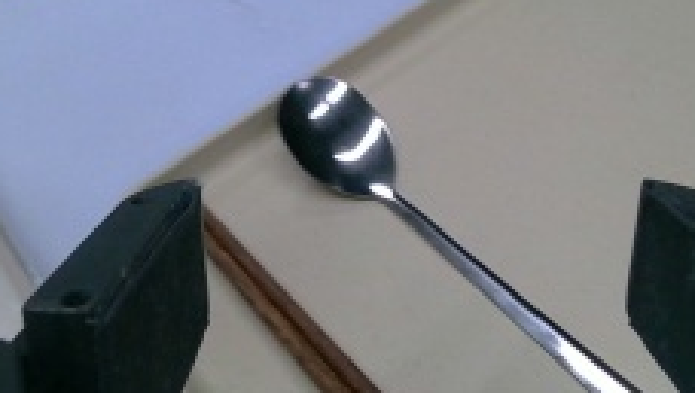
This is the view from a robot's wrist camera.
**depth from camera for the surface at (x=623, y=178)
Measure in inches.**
8.6 in

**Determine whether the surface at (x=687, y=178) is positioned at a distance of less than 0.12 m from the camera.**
no

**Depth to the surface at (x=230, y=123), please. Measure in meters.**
0.245 m

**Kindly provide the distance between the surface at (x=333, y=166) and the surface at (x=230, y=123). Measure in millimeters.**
47 mm

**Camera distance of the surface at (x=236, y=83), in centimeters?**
28.1 cm

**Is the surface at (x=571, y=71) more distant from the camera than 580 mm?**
no

